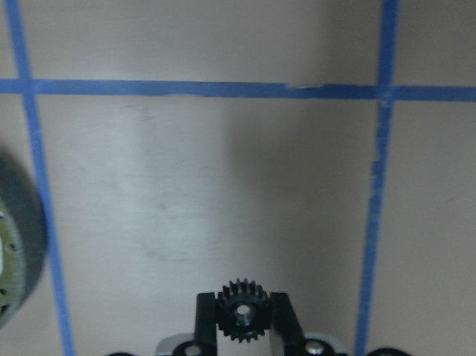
What's the distance to the small black bearing gear from the camera position (inches)?
Answer: About 5.8 in
Would you mind estimating how wide the small black bearing gear is (inches)?
Answer: About 0.8 in
